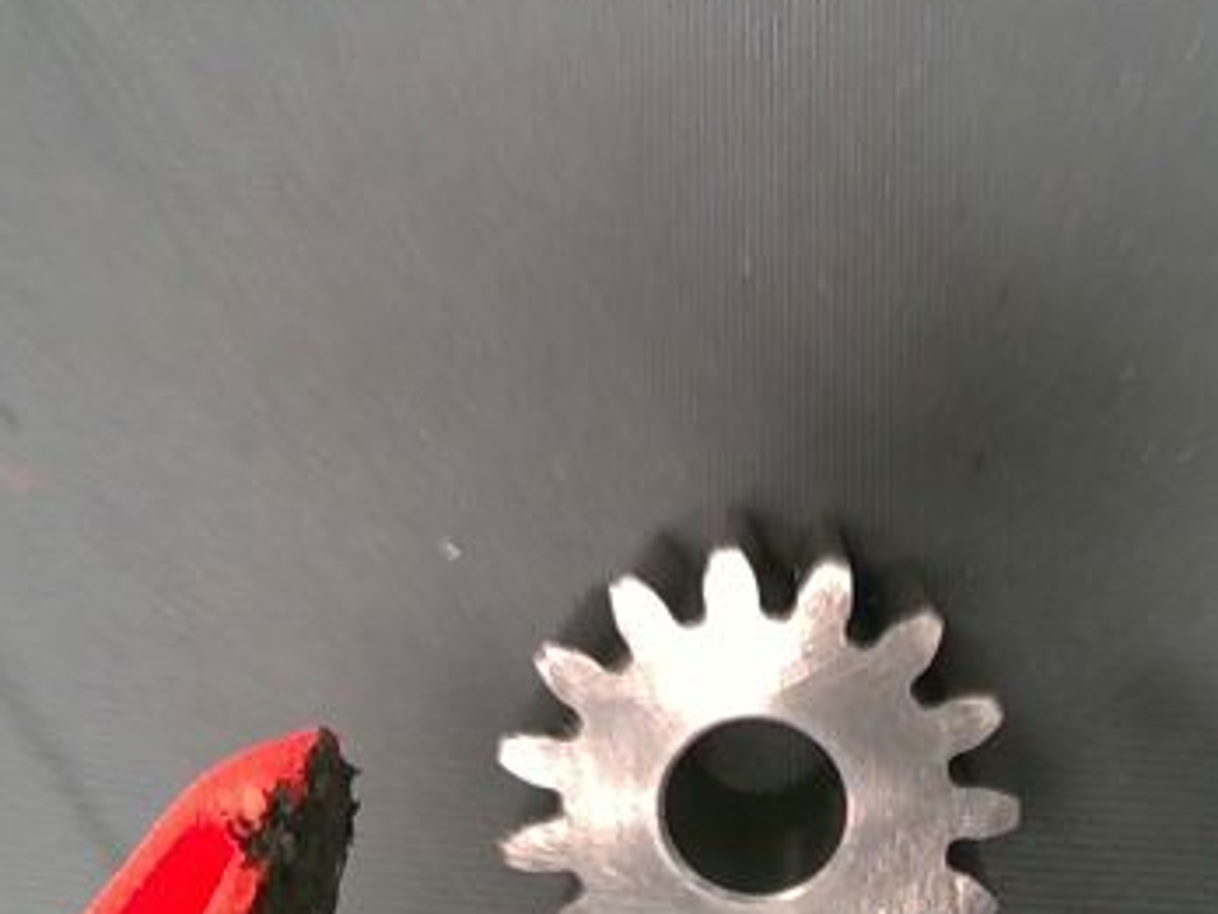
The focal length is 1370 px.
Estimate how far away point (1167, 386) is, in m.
0.126
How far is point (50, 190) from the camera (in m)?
0.130
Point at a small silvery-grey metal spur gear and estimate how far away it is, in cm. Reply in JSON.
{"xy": [740, 663], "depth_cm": 10.6}
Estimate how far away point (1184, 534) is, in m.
0.127
